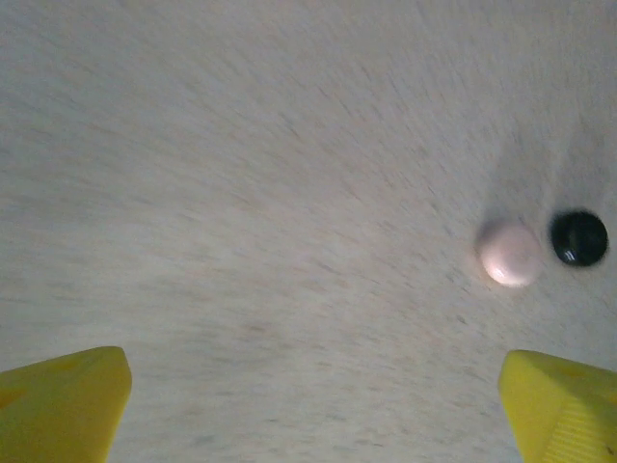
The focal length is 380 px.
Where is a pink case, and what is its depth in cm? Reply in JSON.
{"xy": [508, 254], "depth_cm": 27.3}
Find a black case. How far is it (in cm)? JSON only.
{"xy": [578, 237], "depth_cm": 29.5}
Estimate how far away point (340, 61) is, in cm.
28.2
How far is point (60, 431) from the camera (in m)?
0.072
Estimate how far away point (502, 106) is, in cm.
32.3
